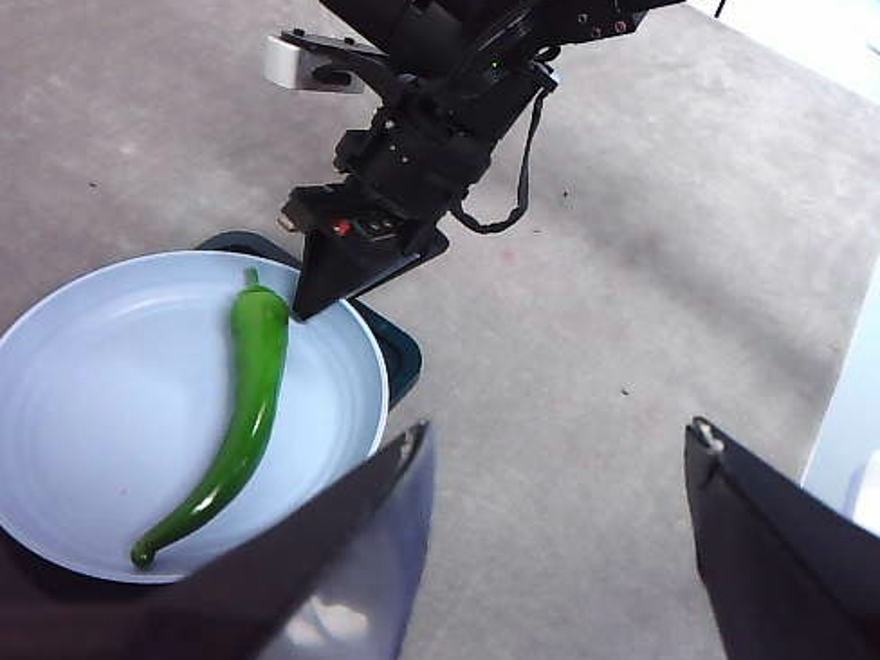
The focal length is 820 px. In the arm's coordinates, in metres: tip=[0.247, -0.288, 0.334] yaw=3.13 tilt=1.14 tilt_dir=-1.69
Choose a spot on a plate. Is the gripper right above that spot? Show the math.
Plate: pixel (80, 406)
Going straight down, the gripper lands: below the image
Offset right in the image ≈ -0.194 m
Offset up in the image ≈ 0.195 m
Image right, in the arm's axes = (cos(yaw), sin(yaw)) = (cos(3.13), sin(3.13)) = (-1.000, 0.012)
Image up, in the arm's axes = (-sin(yaw), cos(yaw)) = (-0.012, -1.000)
Move = offset right × image right + offset up × image up = -0.194 × (-1.000, 0.012) + 0.195 × (-0.012, -1.000) = (0.192, -0.197) m
Goal = tip + move = (0.247, -0.288) + (0.192, -0.197) = (0.439, -0.485) m
Distance to move = √(0.192² + (-0.197)²) = 0.275 m
Lined up (within 0.02 m)? 0.275 ≥ 0.02, so no
